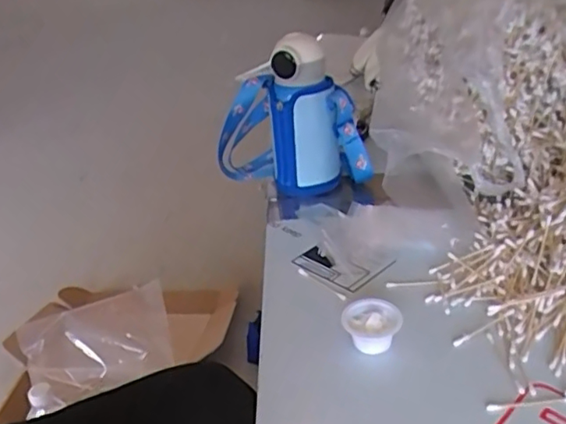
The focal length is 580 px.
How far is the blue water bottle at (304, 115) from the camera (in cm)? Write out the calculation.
Edges: (294, 32), (294, 196)
Real size: about 22.8 cm
Size in pixels = 196 - 32 = 164 px
Depth = focal length * real size / size in pixels = 580 * 22.8 / 164 = 80.6 cm
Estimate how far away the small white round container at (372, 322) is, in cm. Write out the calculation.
Edges: (341, 321), (403, 321)
Real size: about 5.8 cm
Size in pixels = 403 - 341 = 62 px
Depth = focal length * real size / size in pixels = 580 * 5.8 / 62 = 54.3 cm
